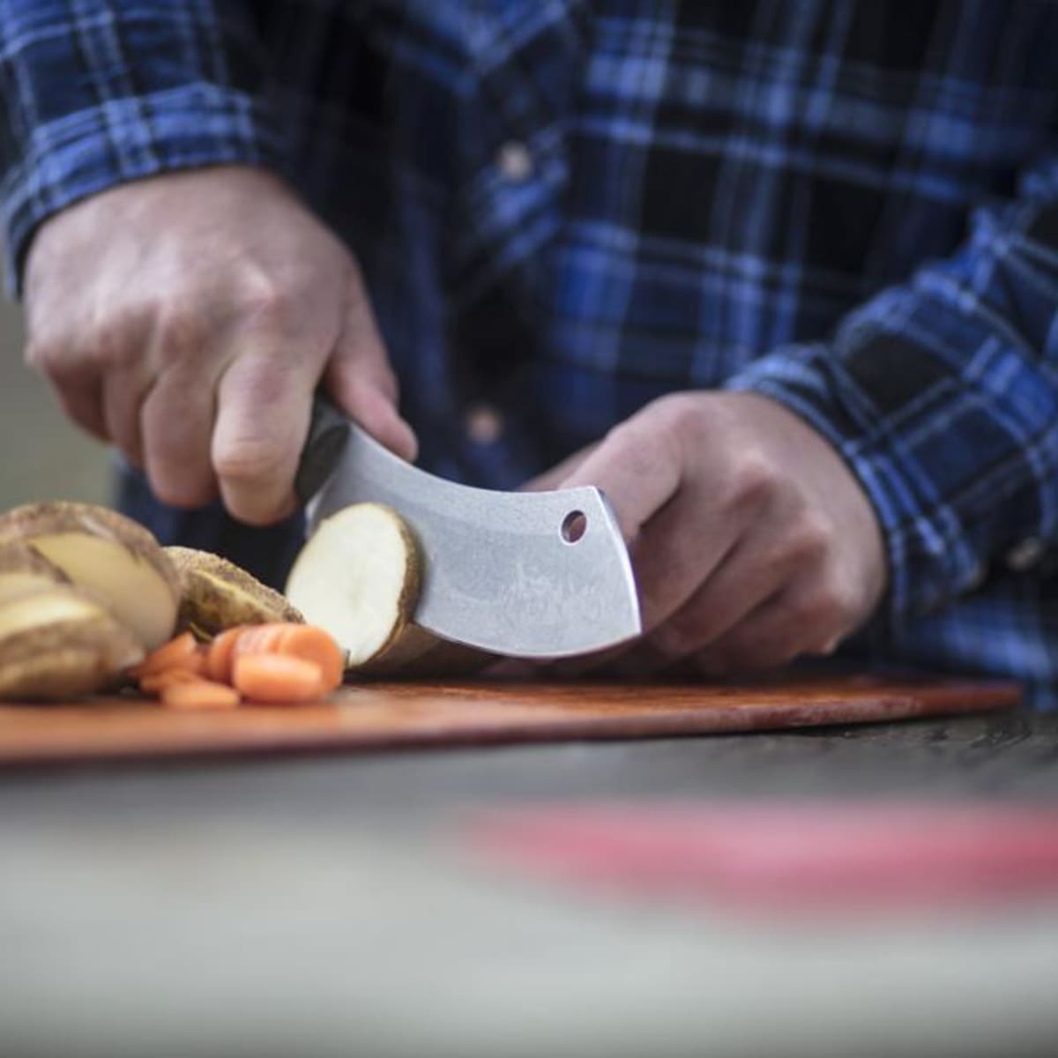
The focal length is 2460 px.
(1) What's the distance to the shirt cuff at (882, 478) from the camera position in cm? No need to be exact.
Solution: 88 cm.
(2) Need to know the nearer one: the carrot slice at (277, 678) or the potato slice at (371, 596).
Solution: The carrot slice.
(3) From the camera, how far is the potato at (223, 594) in cm? No need to be exact.
Solution: 71 cm.
(4) Estimate the distance that separates the shirt cuff at (882, 478) and the potato at (223, 594). Answer in cm. No need to be exact.
Solution: 28 cm.
(5) From where the camera is, is the cleaver knife the more distant one compared to pixel (585, 400)? (yes/no)
Solution: No.
(6) For this image, determine the depth of pixel (754, 858). Answer in cm. No need to be exact.
Solution: 49 cm.
